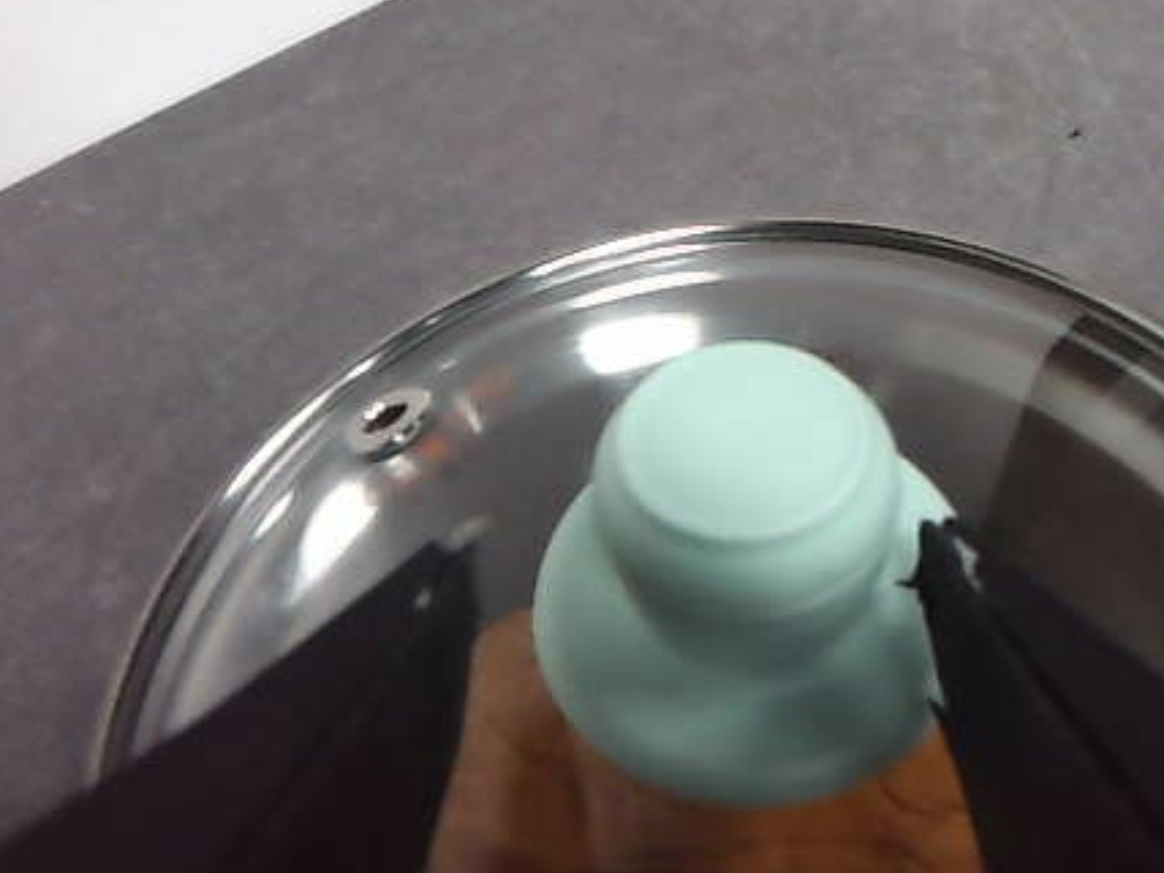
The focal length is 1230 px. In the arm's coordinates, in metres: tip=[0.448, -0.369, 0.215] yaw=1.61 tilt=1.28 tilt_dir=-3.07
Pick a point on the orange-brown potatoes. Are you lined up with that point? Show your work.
Orange-brown potatoes: pixel (507, 760)
Going straight down, the gripper lands at: (713, 564)
Gap right in the picture ~ -0.030 m
Gap up in the picture ~ 0.005 m (measured in the arm's xy plane; from this camera angle, the point appears below the landing spot)
Picture right, in the arm's axes = (cos(yaw), sin(yaw)) = (cos(1.61), sin(1.61)) = (-0.039, 0.999)
Picture up, in the arm's axes = (-sin(yaw), cos(yaw)) = (-0.999, -0.039)
Move = gap right * picture right + gap up * picture up = -0.030 * (-0.039, 0.999) + 0.005 * (-0.999, -0.039) = (-0.004, -0.030) m
New position = tip + move = (0.448, -0.369) + (-0.004, -0.030) = (0.444, -0.399) m
Length of the move = sqrt((-0.004)**2 + (-0.030)**2) = 0.030 m
Lined up (within 0.02 m)? 0.030 >= 0.02, so no
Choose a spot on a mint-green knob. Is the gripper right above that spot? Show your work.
Mint-green knob: pixel (738, 542)
Going straight down, the gripper lands at: (713, 564)
Gap right in the picture ~ 0.004 m
Gap up in the picture ~ -0.004 m
Picture right, in the arm's axes = (cos(yaw), sin(yaw)) = (cos(1.61), sin(1.61)) = (-0.039, 0.999)
Picture up, in the arm's axes = (-sin(yaw), cos(yaw)) = (-0.999, -0.039)
Move = gap right * picture right + gap up * picture up = 0.004 * (-0.039, 0.999) + (-0.004) * (-0.999, -0.039) = (0.004, 0.004) m
New position = tip + move = (0.448, -0.369) + (0.004, 0.004) = (0.452, -0.365) m
Length of the move = sqrt(0.004**2 + 0.004**2) = 0.006 m
Lined up (within 0.02 m)? 0.006 < 0.02, so yes
